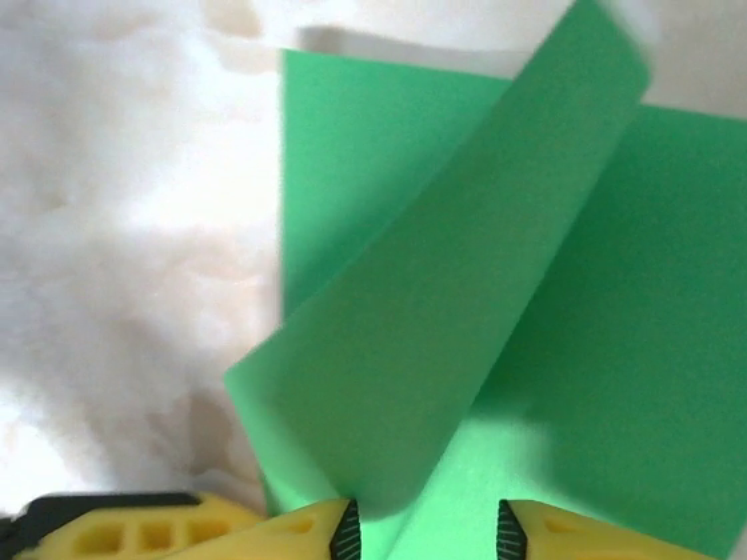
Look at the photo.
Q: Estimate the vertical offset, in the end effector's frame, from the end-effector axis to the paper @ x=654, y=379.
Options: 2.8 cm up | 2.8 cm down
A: 2.8 cm up
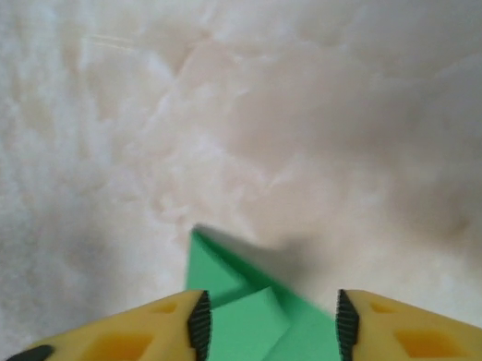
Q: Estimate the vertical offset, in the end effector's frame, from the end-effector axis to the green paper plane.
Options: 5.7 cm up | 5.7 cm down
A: 5.7 cm down
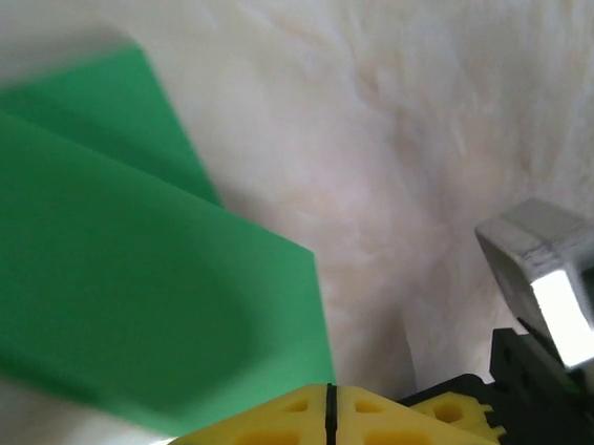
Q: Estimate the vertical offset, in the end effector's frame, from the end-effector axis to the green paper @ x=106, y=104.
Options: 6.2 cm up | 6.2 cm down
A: 6.2 cm up
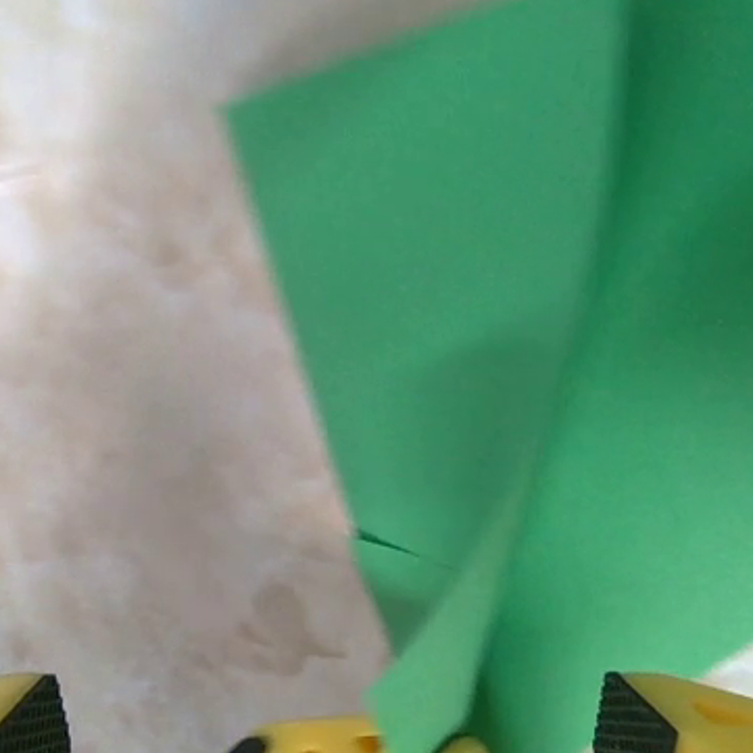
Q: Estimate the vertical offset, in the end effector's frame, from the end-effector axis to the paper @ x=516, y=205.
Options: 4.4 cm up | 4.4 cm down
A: 4.4 cm up
